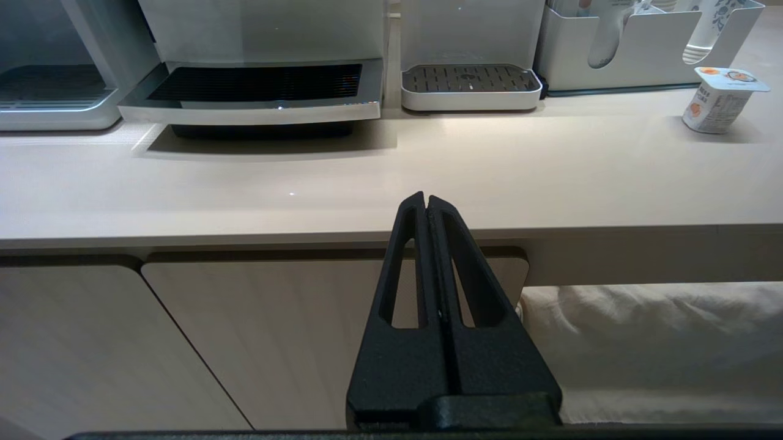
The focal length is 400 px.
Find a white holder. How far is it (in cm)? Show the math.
Position in the image: (474, 51)
Edge pixels: (401, 55), (534, 55)
Size in the image = 534 - 401 = 133 px
Real size: about 18.9 cm
Distance = focal length * real size / size in the image = 400 * 18.9 / 133 = 56.8 cm
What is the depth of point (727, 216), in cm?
38.5
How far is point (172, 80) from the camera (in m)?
0.493
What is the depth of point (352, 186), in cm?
42.7
